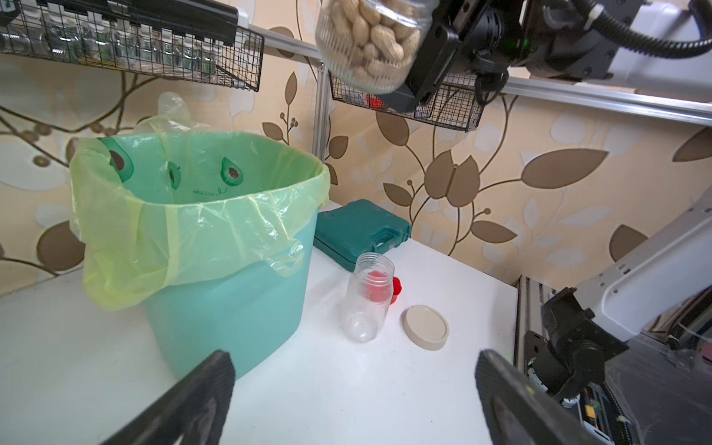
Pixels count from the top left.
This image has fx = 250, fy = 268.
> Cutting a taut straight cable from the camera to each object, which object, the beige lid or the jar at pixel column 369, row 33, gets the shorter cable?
the jar
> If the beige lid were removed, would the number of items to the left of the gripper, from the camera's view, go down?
no
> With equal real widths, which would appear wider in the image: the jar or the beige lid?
the jar
